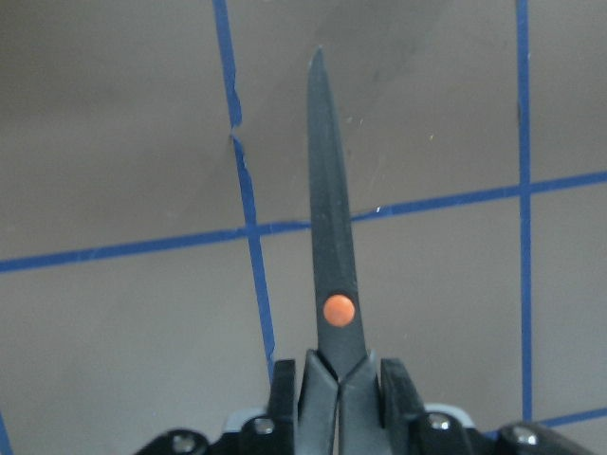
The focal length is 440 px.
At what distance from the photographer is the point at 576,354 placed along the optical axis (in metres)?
0.42

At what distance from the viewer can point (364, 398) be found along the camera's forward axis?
14.4cm

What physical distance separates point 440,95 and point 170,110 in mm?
216

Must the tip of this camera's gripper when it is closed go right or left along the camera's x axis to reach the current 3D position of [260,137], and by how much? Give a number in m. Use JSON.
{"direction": "left", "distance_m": 0.047}

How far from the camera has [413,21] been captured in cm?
34.6

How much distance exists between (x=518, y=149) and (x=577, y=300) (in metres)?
0.16

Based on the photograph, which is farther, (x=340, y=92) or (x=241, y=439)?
(x=340, y=92)

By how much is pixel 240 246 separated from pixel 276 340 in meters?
0.09

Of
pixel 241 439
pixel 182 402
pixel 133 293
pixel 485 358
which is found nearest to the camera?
pixel 241 439

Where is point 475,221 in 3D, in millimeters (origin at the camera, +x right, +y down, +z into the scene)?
(149, -7, 384)

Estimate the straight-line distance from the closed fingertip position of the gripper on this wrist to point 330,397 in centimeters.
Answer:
1.7

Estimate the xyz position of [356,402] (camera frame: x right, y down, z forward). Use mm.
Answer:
(17, 57, 144)

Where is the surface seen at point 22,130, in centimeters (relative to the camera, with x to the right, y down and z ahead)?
(-21.1, -7.4, 32.8)

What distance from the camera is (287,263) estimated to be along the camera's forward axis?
14.66 inches

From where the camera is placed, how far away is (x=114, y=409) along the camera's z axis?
0.38 m

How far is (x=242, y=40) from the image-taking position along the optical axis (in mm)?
334

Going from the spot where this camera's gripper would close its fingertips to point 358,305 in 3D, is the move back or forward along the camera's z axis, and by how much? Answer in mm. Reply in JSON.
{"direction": "back", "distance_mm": 19}

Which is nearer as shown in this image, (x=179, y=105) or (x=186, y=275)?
(x=179, y=105)

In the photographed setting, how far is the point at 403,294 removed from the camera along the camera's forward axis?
1.280 ft

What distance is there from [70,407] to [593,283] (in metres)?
0.48

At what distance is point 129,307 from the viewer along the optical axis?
0.36m

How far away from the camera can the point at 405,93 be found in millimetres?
356

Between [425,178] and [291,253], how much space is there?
12.9 cm

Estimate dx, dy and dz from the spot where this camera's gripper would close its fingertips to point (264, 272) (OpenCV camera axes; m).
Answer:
(-0.046, -0.021, 0.211)

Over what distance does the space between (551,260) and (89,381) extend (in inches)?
16.52

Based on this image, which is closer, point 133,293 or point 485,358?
point 133,293

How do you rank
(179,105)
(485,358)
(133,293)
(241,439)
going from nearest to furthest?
(241,439), (179,105), (133,293), (485,358)
